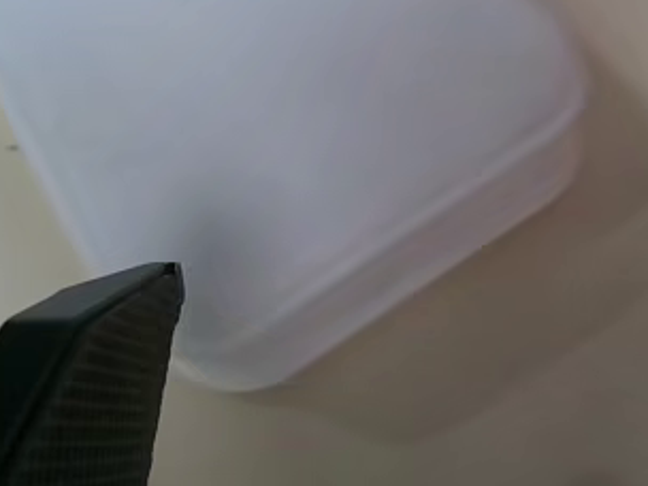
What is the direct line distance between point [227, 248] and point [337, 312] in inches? Approximately 0.7 in.
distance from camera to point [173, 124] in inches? Approximately 5.1 in.
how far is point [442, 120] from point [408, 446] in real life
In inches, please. Approximately 1.9 in.
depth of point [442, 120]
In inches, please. Approximately 4.7 in.
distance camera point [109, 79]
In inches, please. Approximately 5.3 in.
